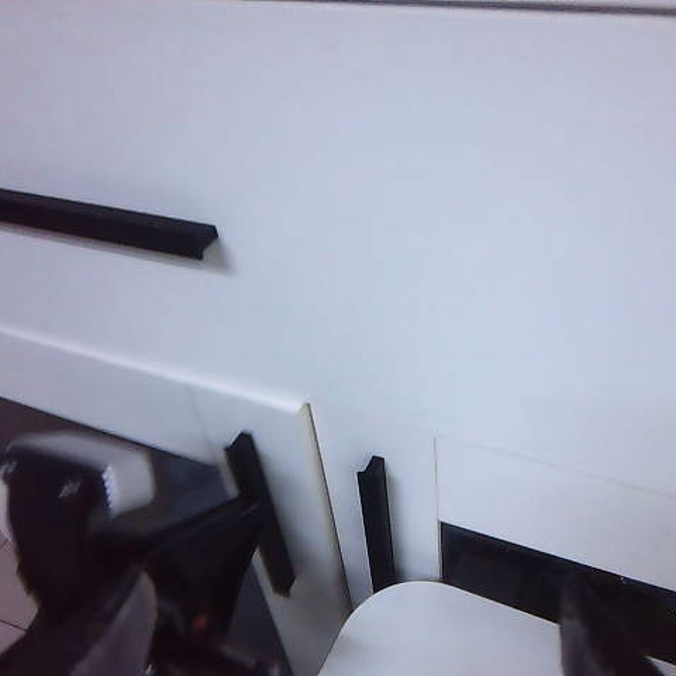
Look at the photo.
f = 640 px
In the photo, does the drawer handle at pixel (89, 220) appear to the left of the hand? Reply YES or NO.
YES
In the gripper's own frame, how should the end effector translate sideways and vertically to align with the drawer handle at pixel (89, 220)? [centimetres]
left by 14.0 cm and down by 2.4 cm
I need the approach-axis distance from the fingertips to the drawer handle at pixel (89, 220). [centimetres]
about 20.6 cm
